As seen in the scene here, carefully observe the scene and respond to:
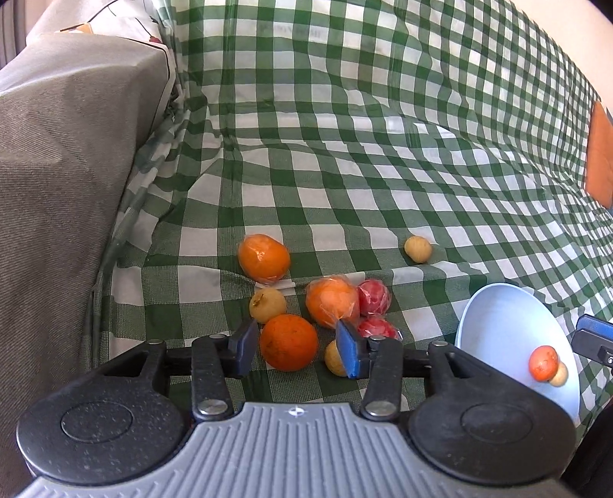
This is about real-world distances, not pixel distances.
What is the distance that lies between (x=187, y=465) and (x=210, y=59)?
0.472 m

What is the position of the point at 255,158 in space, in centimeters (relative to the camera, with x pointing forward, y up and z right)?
(30.5, 10.9, -4.8)

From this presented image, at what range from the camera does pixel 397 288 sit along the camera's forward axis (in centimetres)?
24.6

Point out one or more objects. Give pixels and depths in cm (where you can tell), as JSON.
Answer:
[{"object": "green-checked cloth", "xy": [345, 172], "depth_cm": 34.0}, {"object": "bare orange", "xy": [289, 343], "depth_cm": 16.9}, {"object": "small orange fruit", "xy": [543, 362]}, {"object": "pale blue plate", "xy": [498, 329], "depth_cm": 23.2}, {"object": "grey covered cushion", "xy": [57, 191], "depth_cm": 11.5}]

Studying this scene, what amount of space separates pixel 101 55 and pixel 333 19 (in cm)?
37.2

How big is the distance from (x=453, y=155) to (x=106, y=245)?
51.9 centimetres

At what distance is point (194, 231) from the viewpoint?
0.796 feet

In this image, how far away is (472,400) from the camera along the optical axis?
54 millimetres

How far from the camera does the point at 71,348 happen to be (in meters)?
0.123

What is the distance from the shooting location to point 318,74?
1.287ft

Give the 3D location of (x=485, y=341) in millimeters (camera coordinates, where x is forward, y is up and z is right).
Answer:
(221, -82, 179)

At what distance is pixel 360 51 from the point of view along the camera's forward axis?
0.395 m

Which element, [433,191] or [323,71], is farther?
[323,71]

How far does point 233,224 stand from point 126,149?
0.406 feet

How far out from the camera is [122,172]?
0.654 feet

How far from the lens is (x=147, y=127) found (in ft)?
0.859

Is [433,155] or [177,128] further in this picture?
[433,155]

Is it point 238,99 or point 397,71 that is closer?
point 238,99
